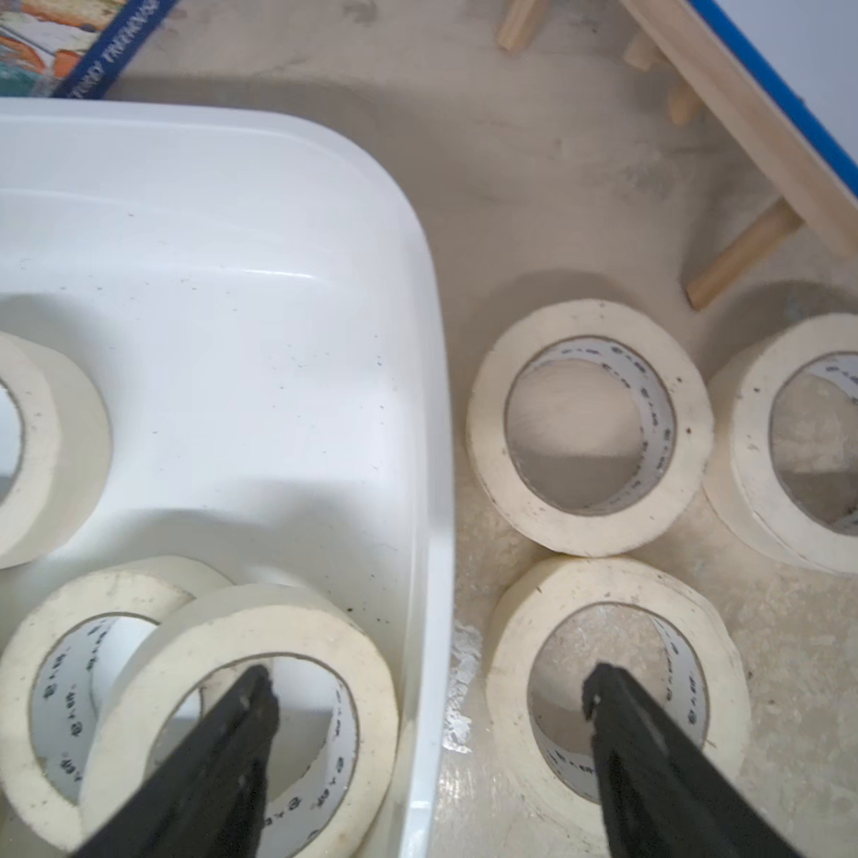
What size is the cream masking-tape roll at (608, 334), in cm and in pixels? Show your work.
Real span ≈ 11.4 cm
Opposite edges: (492, 347), (683, 508)
Apparent span = √((683 - 492)² + (508 - 347)²) = 250 px
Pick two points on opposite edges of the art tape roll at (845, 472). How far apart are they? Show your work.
Real span ≈ 11.4 cm
Opposite edges: (841, 572), (852, 315)
Apparent span = √((852 - 841)² + (572 - 315)²) = 257 px
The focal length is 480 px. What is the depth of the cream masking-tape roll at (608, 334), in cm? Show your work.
Distance = focal length × real span / apparent span = 480 × 11.4 / 250 = 21.9 cm
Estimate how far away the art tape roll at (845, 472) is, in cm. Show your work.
Distance = focal length × real span / apparent span = 480 × 11.4 / 257 = 21.3 cm
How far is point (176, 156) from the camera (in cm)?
20.9
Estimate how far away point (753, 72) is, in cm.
19.6
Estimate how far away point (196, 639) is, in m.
0.183
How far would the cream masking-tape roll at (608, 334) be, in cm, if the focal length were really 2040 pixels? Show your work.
Distance = focal length × real span / apparent span = 2040 × 11.4 / 250 = 93.0 cm
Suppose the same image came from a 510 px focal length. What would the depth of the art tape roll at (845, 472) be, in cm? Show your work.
Distance = focal length × real span / apparent span = 510 × 11.4 / 257 = 22.6 cm
